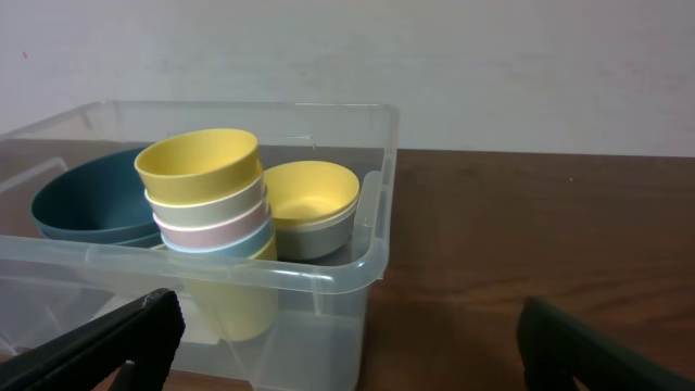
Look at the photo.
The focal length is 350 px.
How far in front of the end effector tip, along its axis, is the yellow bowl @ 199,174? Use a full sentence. The forward offset of the yellow bowl @ 199,174 from the gripper's fingertips along the approach axis is 10.5 cm.
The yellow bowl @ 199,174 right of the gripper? No.
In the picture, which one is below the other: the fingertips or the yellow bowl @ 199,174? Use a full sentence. The fingertips appear below the yellow bowl @ 199,174 in the picture.
